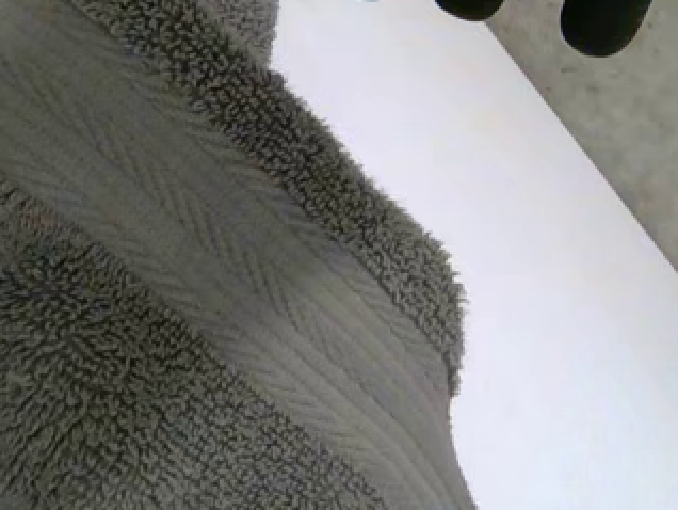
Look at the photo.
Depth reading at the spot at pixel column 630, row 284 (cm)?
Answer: 54.1 centimeters.
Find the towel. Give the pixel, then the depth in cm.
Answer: column 139, row 348, 17.9 centimeters
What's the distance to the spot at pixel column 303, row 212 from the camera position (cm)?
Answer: 19.8 centimeters.
